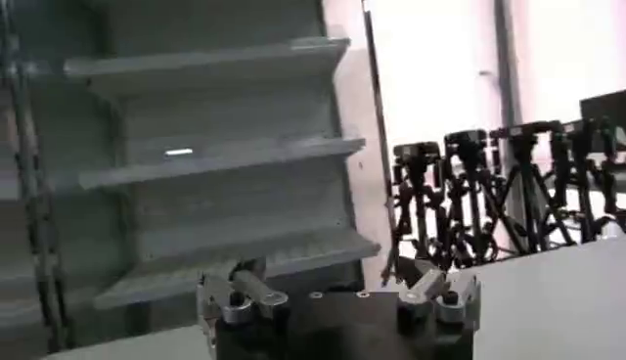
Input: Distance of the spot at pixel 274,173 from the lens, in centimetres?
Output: Looks like 136.2cm.
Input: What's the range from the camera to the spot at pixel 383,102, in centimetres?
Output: 172.7cm.
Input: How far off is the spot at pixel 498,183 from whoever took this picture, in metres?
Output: Roughly 1.498m.
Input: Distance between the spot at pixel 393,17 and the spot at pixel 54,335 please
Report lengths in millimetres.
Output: 1935mm or so.
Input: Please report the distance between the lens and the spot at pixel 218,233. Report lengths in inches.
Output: Roughly 52.0in from the viewpoint.
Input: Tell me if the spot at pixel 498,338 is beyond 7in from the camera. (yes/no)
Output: yes
